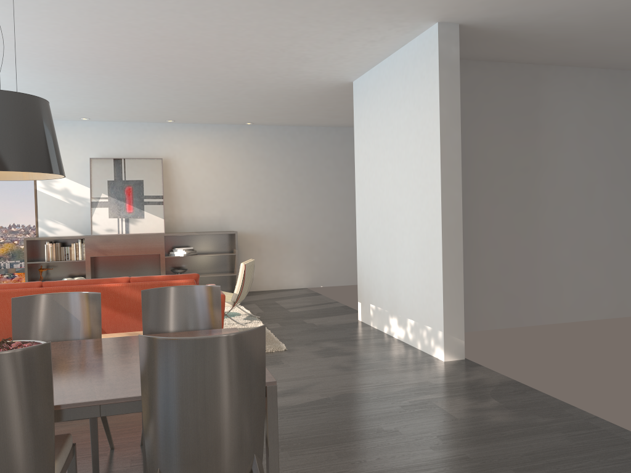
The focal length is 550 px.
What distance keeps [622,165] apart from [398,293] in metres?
3.47

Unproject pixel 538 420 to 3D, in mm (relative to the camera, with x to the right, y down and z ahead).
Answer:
(1473, 1248, 3614)

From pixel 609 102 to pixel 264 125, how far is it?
230 inches

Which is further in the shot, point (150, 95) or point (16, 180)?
point (150, 95)

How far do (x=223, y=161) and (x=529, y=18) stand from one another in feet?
21.0

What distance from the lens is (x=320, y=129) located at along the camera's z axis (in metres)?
10.7

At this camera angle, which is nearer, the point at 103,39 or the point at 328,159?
the point at 103,39

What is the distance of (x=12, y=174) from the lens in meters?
2.74

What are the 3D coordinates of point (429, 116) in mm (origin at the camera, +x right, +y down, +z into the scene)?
(1090, -1104, 5240)

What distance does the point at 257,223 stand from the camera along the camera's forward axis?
1038 centimetres

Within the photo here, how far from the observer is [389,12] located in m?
4.76

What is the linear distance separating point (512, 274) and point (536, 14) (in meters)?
2.98

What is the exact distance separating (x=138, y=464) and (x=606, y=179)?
20.7 ft

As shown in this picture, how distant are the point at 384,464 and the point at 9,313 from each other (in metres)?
3.67

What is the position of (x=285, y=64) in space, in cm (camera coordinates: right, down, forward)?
(-35, -193, 631)

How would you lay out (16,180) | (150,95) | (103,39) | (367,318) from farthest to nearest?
(150,95) → (367,318) → (103,39) → (16,180)

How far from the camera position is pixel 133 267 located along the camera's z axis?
9129 mm

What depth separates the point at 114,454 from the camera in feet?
10.6

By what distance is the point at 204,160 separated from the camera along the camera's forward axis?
10077 millimetres

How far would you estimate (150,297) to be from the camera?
132 inches

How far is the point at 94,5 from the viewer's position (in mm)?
4438

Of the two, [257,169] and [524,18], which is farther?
[257,169]

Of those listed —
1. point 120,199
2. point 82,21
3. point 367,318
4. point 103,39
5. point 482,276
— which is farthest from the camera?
point 120,199
